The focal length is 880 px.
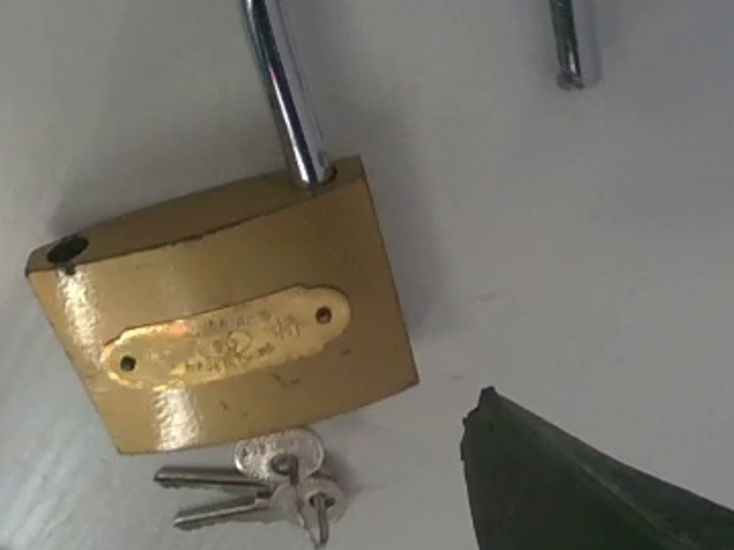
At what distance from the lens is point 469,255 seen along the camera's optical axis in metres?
0.188

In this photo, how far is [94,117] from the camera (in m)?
0.161

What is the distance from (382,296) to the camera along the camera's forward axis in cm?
17.5

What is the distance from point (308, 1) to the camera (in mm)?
156

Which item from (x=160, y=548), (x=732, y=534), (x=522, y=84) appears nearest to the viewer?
(x=732, y=534)

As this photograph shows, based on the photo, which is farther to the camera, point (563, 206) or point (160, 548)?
point (160, 548)

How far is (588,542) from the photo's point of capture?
0.103 metres

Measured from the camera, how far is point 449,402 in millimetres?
209

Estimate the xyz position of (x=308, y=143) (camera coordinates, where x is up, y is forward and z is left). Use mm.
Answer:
(24, 161, 11)

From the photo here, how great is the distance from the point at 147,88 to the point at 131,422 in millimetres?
69

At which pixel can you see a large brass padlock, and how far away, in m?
[225, 328], 0.168 m

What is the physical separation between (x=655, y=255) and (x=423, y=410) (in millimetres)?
60

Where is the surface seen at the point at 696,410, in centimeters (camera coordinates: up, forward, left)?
(-3.2, 21.8, -7.5)

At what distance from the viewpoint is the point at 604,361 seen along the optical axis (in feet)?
0.681

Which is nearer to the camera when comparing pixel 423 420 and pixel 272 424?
pixel 272 424

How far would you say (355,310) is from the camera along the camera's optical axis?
6.85 inches

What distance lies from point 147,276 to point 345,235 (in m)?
0.038

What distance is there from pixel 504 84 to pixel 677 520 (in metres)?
0.095
